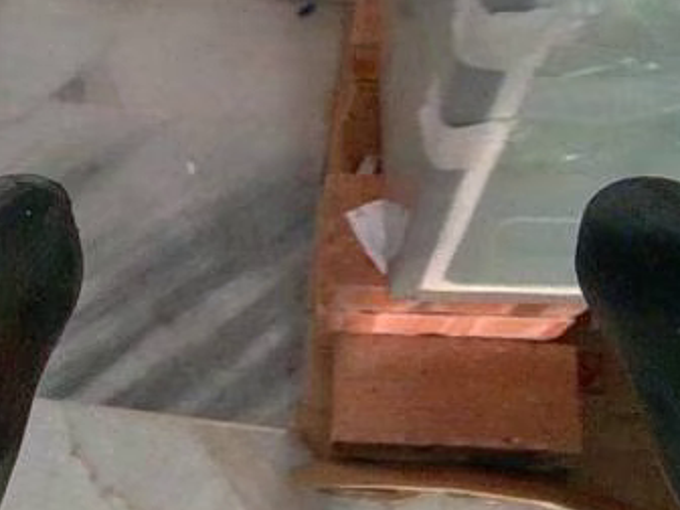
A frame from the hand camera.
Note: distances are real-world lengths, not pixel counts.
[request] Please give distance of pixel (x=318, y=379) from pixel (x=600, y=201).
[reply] roughly 66.4 centimeters
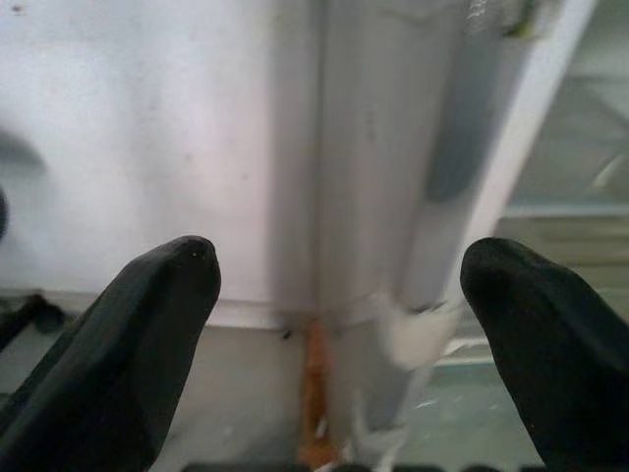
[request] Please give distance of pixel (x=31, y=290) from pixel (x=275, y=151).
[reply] roughly 69.2 centimeters
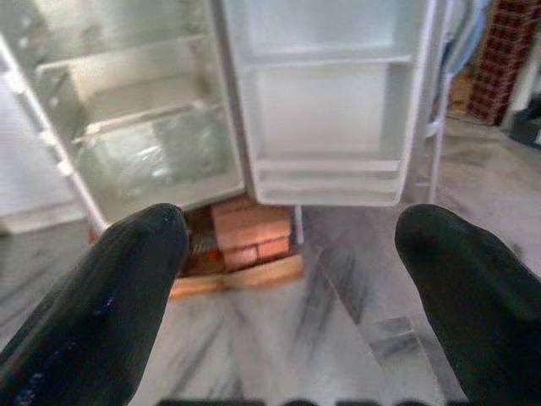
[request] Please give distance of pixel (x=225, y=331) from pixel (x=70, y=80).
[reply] roughly 78.4 centimeters
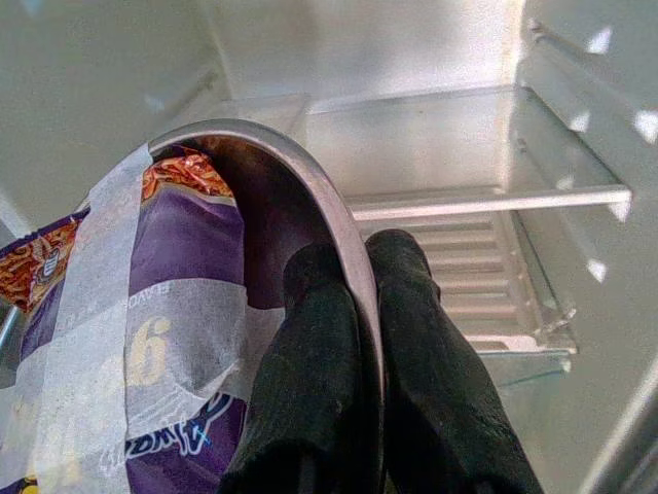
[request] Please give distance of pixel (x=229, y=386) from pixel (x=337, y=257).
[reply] roughly 3.6 centimeters
